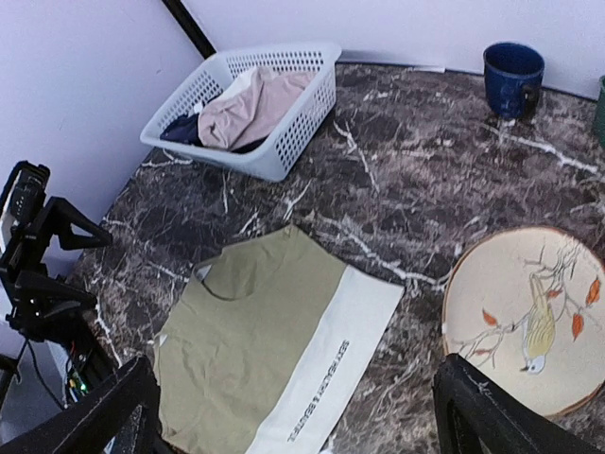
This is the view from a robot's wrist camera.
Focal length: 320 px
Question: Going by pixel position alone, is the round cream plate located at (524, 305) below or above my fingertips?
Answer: above

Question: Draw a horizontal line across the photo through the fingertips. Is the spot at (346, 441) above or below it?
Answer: below

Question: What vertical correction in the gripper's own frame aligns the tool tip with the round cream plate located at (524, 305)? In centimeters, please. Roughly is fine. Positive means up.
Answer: -10

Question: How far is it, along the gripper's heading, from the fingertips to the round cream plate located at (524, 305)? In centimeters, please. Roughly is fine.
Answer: 14

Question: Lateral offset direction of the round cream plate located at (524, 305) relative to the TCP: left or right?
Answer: right

